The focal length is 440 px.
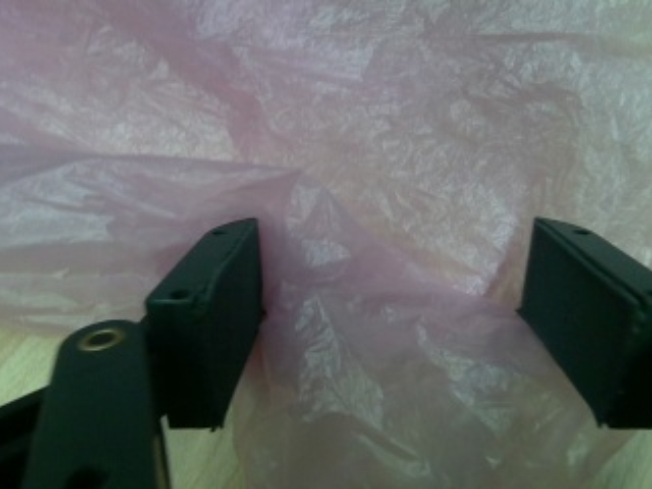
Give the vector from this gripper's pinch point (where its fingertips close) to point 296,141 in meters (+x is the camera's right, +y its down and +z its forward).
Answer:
(-0.025, -0.034, 0.003)

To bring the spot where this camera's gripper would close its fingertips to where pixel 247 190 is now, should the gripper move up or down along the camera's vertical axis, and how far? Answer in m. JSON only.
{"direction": "up", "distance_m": 0.021}

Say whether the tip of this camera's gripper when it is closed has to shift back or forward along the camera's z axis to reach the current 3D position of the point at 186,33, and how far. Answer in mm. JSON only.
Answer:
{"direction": "forward", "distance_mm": 26}

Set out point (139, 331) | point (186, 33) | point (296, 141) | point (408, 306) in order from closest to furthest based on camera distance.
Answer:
1. point (139, 331)
2. point (408, 306)
3. point (296, 141)
4. point (186, 33)

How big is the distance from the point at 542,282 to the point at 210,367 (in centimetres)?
6.6

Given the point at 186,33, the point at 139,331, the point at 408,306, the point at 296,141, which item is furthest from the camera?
the point at 186,33

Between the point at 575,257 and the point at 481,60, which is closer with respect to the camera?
the point at 575,257

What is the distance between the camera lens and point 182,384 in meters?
0.07

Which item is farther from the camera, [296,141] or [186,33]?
[186,33]

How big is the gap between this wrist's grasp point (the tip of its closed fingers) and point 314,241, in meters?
0.02

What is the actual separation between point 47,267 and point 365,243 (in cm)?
7.4

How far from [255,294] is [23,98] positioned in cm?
9.0

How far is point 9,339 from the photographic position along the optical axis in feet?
0.34

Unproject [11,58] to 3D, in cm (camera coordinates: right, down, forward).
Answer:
(-8.8, -5.3, 13.1)

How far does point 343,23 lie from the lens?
137mm

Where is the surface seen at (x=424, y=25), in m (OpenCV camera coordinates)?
(0.030, -0.067, 0.133)

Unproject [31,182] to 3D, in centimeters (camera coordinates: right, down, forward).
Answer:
(-7.3, -1.5, 11.5)

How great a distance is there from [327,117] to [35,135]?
0.257ft

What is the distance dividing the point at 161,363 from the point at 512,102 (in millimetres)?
104

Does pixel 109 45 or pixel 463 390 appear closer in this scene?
pixel 463 390

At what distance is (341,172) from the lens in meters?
0.11

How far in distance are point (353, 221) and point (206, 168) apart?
41mm

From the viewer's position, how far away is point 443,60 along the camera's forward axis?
12.4cm

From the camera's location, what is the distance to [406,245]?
0.10 m

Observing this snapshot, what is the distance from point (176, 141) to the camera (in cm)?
12.0

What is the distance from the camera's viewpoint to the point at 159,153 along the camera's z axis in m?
0.12

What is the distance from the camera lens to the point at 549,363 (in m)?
0.09
